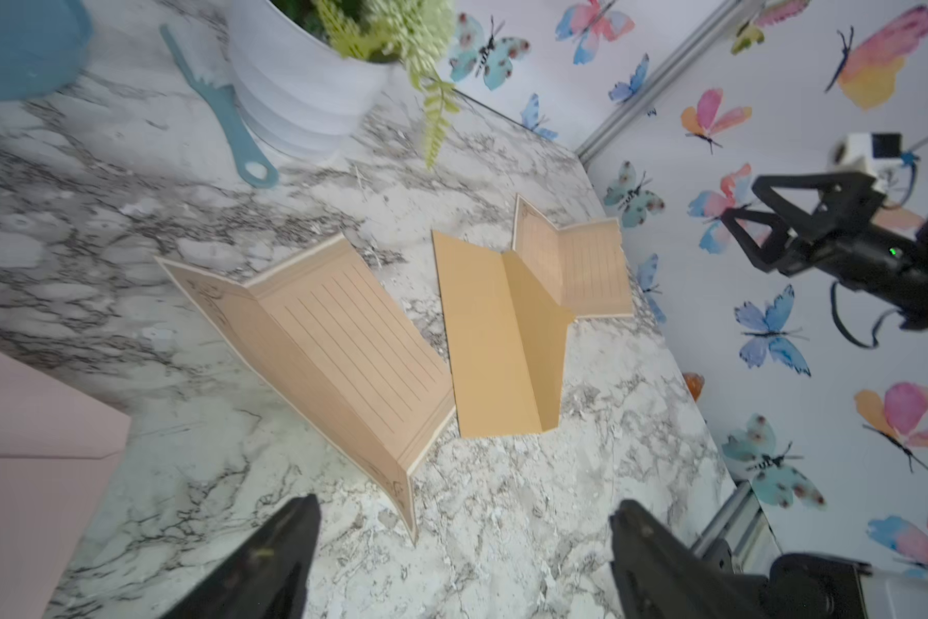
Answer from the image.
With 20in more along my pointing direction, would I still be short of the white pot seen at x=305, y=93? No.
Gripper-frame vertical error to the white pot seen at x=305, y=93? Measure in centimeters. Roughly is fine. 11 up
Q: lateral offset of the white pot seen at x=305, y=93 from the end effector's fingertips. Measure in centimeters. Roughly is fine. 12 to the left
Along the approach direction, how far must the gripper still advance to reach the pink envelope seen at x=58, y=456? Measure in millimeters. 62
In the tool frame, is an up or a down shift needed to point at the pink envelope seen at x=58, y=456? down
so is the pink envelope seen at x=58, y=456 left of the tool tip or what Yes.
